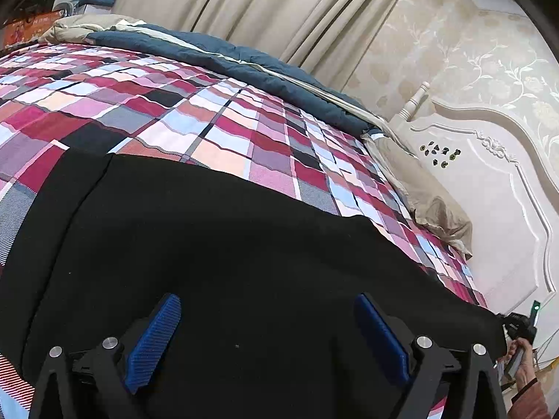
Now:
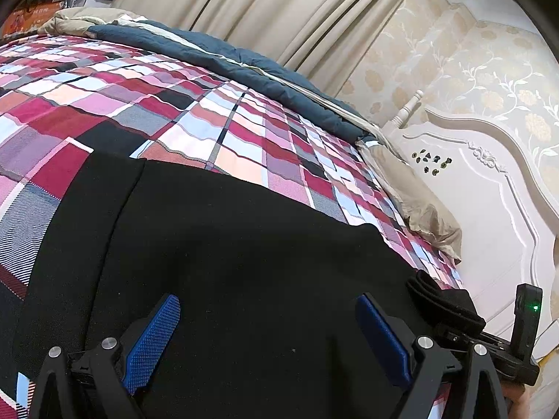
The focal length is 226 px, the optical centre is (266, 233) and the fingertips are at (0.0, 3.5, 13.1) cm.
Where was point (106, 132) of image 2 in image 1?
[88, 132]
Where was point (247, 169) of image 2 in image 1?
[228, 161]
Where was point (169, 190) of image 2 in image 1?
[131, 182]
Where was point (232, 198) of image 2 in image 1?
[198, 188]
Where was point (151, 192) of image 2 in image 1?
[114, 184]
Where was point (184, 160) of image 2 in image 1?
[160, 154]
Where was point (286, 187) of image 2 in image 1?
[269, 178]
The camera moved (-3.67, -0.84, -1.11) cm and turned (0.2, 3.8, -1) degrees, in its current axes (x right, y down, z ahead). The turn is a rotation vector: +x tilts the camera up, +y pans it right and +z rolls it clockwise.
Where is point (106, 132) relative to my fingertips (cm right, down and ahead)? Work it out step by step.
Match in image 1: (88, 132)
Lens distortion: too large to triangulate
Depth by eye ≈ 15.9 cm
Right of the camera ≈ -15.4 cm
Down from the camera ≈ -9.7 cm
From the fingertips = (right, down, depth) − fingertips = (-15.4, -9.7, 15.9) − (0.0, 3.5, 13.1) = (-15.4, -13.2, 2.8) cm
Between the fingers? no
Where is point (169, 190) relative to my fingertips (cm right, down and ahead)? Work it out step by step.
Match in image 1: (131, 182)
Lens distortion: too large to triangulate
Depth by eye ≈ 13.8 cm
Right of the camera ≈ -6.4 cm
Down from the camera ≈ -2.8 cm
From the fingertips = (right, down, depth) − fingertips = (-6.4, -2.8, 13.8) − (0.0, 3.5, 13.1) = (-6.4, -6.3, 0.7) cm
Between the fingers? no
